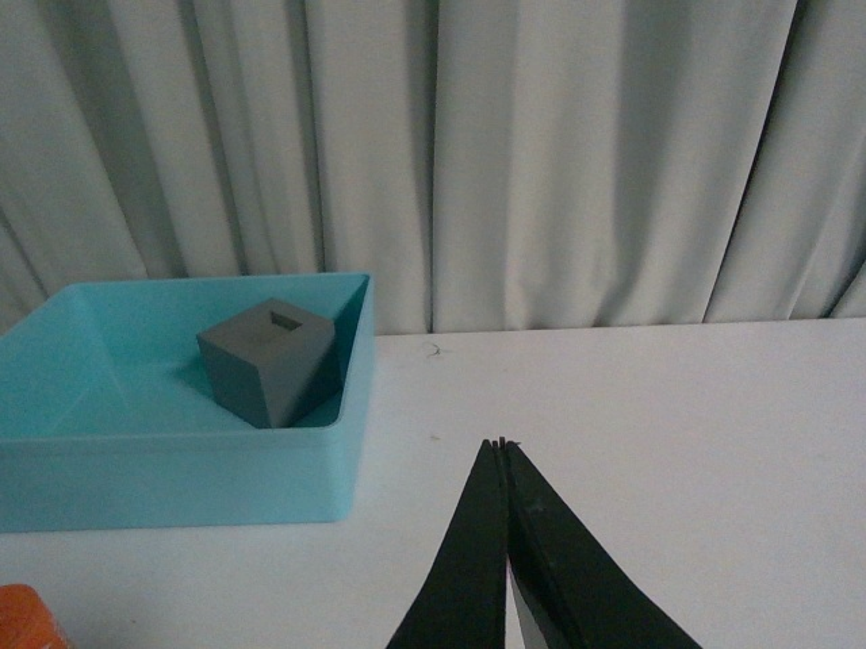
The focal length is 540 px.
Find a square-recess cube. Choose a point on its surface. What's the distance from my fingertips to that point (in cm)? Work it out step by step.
Where the fingertips would meet: at (475, 452), depth ≈ 10.0 cm
Square-recess cube: at (272, 365), depth ≈ 45.5 cm
Ahead = object depth − fingertip depth = 45.5 − 10.0 = 35.5 cm
Right of the fingertips ≈ -14.4 cm
Down from the fingertips ≈ 0.7 cm
Distance = √(ahead² + right² + down²) = √(35.5² + (-14.4)² + 0.7²) = 38.3 cm
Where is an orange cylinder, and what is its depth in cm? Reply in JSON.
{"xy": [29, 628], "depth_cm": 26.5}
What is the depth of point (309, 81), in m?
0.494
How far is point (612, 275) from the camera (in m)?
0.613
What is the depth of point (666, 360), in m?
0.584
